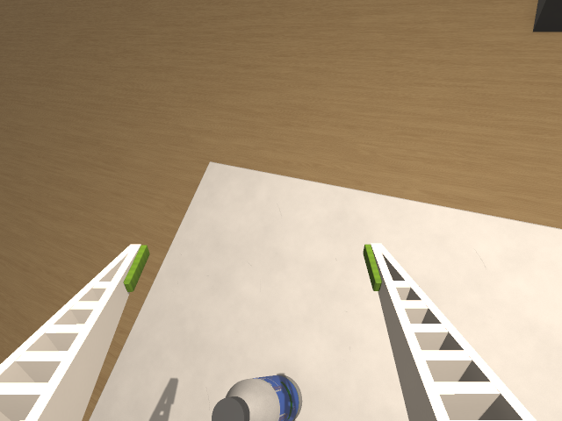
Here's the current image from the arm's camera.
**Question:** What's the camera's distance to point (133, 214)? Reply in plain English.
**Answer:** In camera coordinates, point (133, 214) has a depth of 181.9 centimeters.

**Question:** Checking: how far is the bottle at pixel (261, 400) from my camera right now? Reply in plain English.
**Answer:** From the viewpoint of this photo, the bottle at pixel (261, 400) is 31.1 centimeters away.

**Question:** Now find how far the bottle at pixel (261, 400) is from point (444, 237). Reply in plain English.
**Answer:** The distance of point (444, 237) from the bottle at pixel (261, 400) is about 29.3 centimeters.

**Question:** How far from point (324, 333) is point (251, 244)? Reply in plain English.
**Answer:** The Euclidean distance from point (251, 244) to point (324, 333) measures 16.7 centimeters.

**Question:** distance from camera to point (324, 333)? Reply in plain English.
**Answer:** Point (324, 333) sits 42.8 centimeters from the camera.

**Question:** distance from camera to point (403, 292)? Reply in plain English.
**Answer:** In this image, the depth of point (403, 292) is roughly 10.9 centimeters.

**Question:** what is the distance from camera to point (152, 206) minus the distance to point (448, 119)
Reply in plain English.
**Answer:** The depth gap between point (448, 119) and the farther point (152, 206) is 31.8 centimeters.

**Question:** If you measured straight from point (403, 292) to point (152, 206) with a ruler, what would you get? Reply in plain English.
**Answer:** The vector from point (403, 292) to point (152, 206) has a length of 184.4 centimeters.

